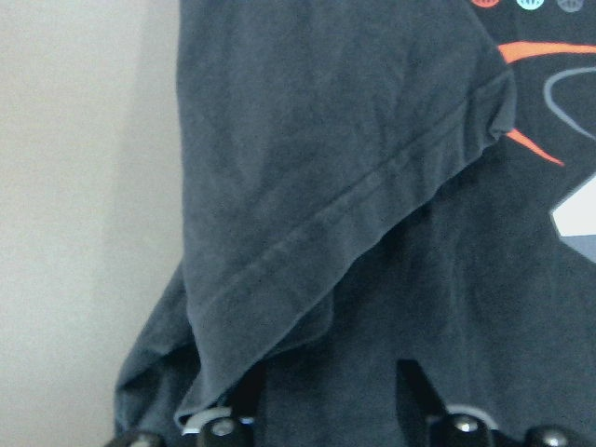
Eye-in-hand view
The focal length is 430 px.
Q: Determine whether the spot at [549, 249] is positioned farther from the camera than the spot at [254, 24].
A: Yes
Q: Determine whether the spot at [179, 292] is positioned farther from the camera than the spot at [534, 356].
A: No
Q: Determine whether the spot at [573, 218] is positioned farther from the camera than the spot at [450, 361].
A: Yes
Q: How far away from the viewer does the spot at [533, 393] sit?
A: 0.187 m
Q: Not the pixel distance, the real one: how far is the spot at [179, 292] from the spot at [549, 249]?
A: 0.167 m
